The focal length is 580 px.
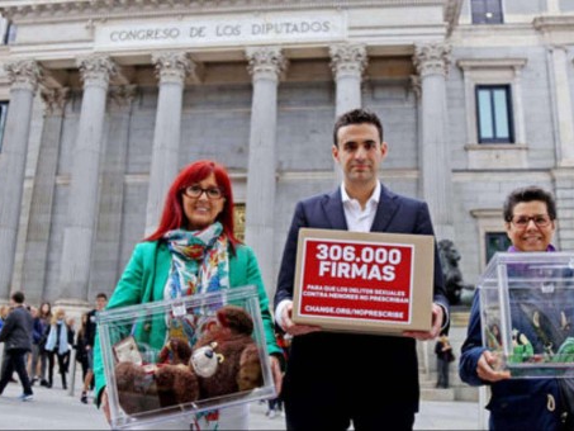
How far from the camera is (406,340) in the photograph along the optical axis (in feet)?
10.4

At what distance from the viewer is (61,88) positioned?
26.6m

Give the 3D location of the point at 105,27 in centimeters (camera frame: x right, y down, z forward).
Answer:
(-724, -753, 2360)

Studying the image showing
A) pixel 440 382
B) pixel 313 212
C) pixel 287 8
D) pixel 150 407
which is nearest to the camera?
pixel 150 407

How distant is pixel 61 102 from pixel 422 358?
63.5 feet

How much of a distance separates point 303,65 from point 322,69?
840 millimetres

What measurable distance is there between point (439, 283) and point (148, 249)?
5.51ft

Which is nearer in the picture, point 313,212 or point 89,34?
point 313,212

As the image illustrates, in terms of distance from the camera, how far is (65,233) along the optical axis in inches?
864

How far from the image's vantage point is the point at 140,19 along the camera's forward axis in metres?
23.4

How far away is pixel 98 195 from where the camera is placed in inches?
971

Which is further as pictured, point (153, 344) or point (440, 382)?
point (440, 382)

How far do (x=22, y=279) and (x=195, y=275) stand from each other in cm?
2451

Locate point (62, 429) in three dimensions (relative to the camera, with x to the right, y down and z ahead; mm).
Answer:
(-2905, 2768, 7663)

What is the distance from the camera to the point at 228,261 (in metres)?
3.42

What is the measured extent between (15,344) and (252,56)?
1431 cm

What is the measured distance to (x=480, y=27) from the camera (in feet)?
80.9

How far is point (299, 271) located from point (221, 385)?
65 cm

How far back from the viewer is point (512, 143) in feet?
77.3

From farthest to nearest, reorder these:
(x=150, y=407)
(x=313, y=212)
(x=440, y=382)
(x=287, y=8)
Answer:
(x=287, y=8) → (x=440, y=382) → (x=313, y=212) → (x=150, y=407)

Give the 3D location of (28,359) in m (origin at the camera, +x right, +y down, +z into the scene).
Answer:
(-7.59, 4.23, 17.40)

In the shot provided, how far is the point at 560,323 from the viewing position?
9.80ft

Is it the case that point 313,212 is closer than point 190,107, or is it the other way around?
point 313,212
